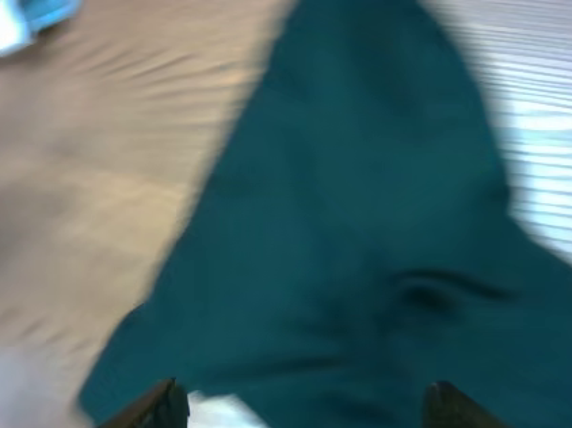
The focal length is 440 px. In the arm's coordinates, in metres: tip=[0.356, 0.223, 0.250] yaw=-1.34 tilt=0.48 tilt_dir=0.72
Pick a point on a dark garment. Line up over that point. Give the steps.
Dark garment: at (358, 283)
Going straight down, the gripper lands at: (381, 284)
Gap right in the picture ≈ -0.017 m
Gap up in the picture ≈ 0.000 m
Picture right, in the arm's axes = (cos(yaw), sin(yaw)) = (cos(-1.34), sin(-1.34)) = (0.229, -0.973)
Picture up, in the arm's axes = (-sin(yaw), cos(yaw)) = (0.973, 0.229)
Move = gap right × picture right + gap up × picture up = -0.017 × (0.229, -0.973) + 0.000 × (0.973, 0.229) = (-0.004, 0.017) m
Target = tip + move = (0.356, 0.223) + (-0.004, 0.017) = (0.352, 0.240) m
Length of the move = √((-0.004)² + 0.017²) = 0.017 m
Already lined up (within 0.02 m)? 0.017 < 0.02, so yes
